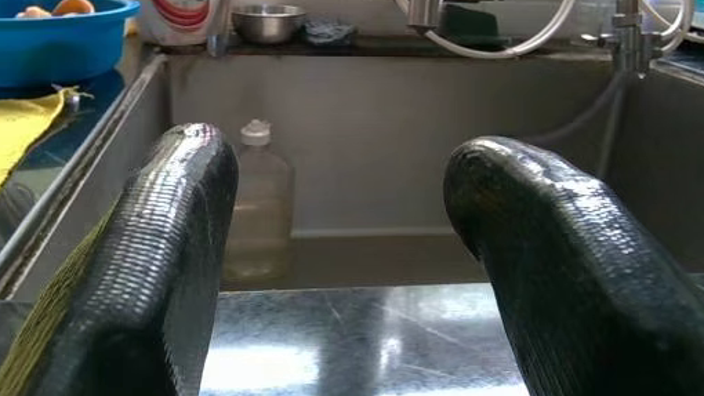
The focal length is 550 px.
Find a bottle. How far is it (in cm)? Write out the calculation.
Pixel: (257, 253)
Opposite edges: (254, 279), (271, 150)
Size in the image = sqrt((271 - 254)**2 + (279 - 150)**2) = 130 px
Physical size ~ 14.5 cm
Distance from the camera = focal length * physical size / size in the image = 550 * 14.5 / 130 = 61.3 cm
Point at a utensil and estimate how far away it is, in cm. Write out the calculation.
Pixel: (262, 25)
Opposite edges: (233, 24), (302, 24)
Size in the image = 302 - 233 = 69 px
Physical size ~ 7.5 cm
Distance from the camera = focal length * physical size / size in the image = 550 * 7.5 / 69 = 59.8 cm
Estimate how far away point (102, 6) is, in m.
0.508
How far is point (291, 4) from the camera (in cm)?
62.9
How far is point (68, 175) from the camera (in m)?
0.277
